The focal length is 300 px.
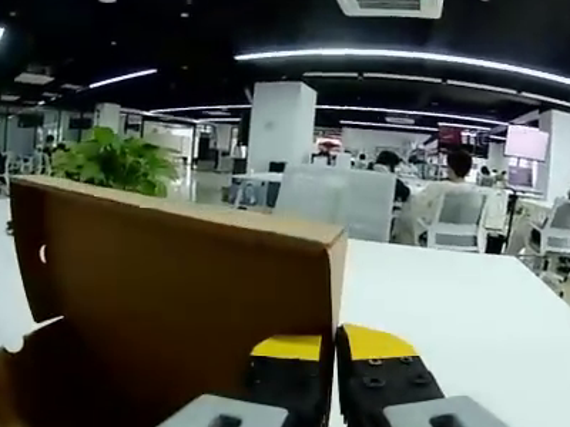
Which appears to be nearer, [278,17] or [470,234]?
[470,234]

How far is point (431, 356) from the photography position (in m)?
0.376

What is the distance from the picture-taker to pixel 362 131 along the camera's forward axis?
4.658 m

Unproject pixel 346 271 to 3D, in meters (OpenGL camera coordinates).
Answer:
(0.154, -0.147, -0.736)

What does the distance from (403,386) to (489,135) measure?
11.873 ft

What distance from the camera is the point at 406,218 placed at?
2662 mm

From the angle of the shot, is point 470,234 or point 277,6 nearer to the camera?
point 470,234

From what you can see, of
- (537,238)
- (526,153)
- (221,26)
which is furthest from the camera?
(221,26)

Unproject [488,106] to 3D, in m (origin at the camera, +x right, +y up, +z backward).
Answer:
(3.535, 1.866, -4.147)

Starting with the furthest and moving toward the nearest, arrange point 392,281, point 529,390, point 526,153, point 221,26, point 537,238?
1. point 221,26
2. point 526,153
3. point 537,238
4. point 392,281
5. point 529,390

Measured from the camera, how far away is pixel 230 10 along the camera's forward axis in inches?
107.13

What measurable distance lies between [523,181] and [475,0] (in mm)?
2112

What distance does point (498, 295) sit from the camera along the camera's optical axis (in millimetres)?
552

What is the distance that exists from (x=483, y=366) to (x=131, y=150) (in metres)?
0.859

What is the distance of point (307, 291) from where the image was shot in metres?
0.106

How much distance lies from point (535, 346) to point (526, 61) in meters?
4.236

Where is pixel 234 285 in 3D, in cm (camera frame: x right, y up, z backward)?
(-2.1, -2.9, -11.7)

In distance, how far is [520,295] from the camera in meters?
0.537

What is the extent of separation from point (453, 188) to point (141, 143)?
2.178m

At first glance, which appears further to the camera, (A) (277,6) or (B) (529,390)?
(A) (277,6)

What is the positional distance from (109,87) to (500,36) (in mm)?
6483

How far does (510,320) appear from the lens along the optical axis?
1.431 ft

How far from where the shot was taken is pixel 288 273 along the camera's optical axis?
10.8 centimetres
